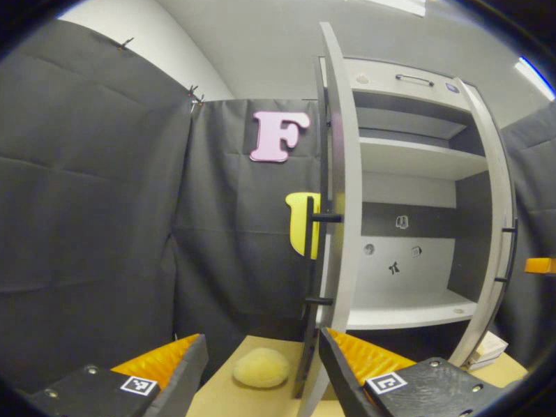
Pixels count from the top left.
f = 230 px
Please tell me the depth of the spot at pixel column 377, row 136 as seen from the camera. Close to 72.6 cm.
Measure how far the spot at pixel column 218, row 307 and the spot at pixel column 377, row 136 are from each other. roughly 111.9 cm
What's the range from the camera to the spot at pixel column 76, row 153? About 50.8 cm.
